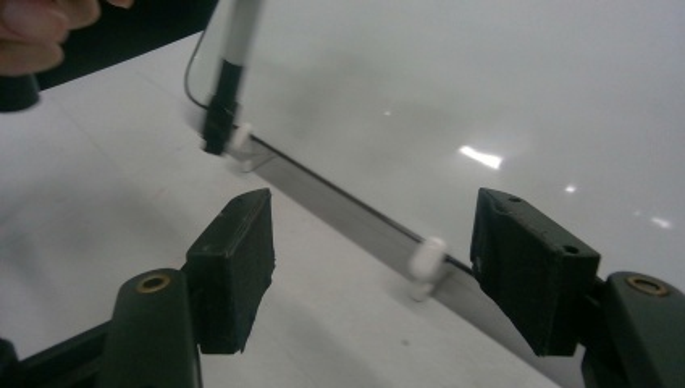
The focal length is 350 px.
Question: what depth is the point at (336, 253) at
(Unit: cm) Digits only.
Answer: 22.3

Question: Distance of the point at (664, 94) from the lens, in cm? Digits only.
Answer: 14.3

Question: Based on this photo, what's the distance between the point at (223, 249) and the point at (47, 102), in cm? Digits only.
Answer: 46.7

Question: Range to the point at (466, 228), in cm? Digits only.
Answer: 17.4

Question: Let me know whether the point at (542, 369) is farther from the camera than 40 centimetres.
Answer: No

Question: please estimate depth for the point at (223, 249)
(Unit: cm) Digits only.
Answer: 6.9

